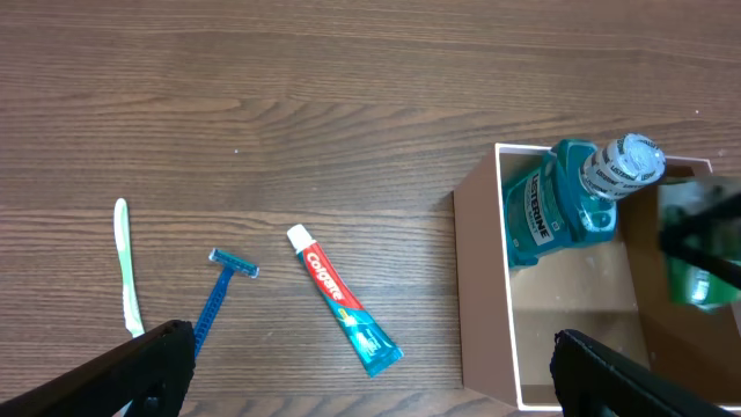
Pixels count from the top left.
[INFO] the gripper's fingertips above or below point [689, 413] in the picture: above
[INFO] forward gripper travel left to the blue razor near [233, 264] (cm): 19.5
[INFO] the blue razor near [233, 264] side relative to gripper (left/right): left
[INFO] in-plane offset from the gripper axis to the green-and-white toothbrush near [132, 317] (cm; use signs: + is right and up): (-19.6, -14.2)
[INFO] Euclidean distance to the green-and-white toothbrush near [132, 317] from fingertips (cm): 29.2
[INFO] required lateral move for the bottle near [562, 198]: right
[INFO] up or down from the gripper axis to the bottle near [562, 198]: down
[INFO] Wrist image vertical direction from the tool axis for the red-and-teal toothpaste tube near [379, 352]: down
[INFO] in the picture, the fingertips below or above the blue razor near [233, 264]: below
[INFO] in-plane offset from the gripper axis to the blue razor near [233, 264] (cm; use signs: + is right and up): (-11.7, -11.0)
